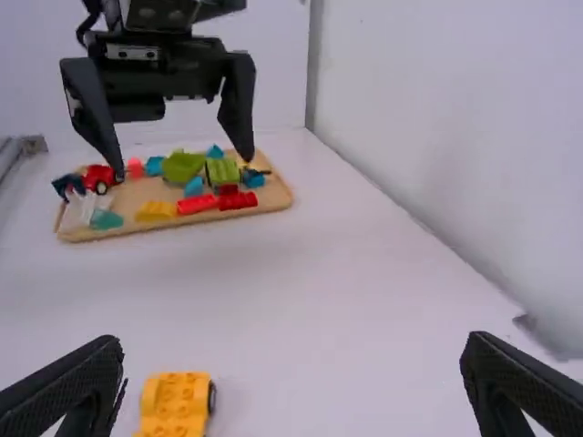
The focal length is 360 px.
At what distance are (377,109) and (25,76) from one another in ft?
2.328

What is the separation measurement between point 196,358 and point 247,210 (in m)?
0.278

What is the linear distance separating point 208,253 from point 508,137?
43.0 cm

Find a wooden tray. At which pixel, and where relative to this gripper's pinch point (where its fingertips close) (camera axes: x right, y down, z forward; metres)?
[136,227], offset (-0.239, -0.028, 0.448)

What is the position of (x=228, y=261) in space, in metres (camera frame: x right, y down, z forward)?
(-0.090, 0.054, 0.498)

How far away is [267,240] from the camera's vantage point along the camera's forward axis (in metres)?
0.540

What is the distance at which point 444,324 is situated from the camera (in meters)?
0.415

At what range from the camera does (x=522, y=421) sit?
8.0 cm

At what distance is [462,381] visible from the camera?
353 mm

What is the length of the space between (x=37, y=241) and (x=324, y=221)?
435mm

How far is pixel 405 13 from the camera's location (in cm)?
59.1

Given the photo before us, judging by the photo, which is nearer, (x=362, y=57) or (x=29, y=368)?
(x=29, y=368)

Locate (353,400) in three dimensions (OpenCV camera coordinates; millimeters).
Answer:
(57, 167, 333)

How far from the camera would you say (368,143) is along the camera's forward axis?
2.485 ft

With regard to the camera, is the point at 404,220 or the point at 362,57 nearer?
the point at 404,220

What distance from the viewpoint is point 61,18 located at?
2.254ft

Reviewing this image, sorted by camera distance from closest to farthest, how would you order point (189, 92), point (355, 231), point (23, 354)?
point (189, 92), point (23, 354), point (355, 231)

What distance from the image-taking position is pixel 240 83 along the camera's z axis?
284mm
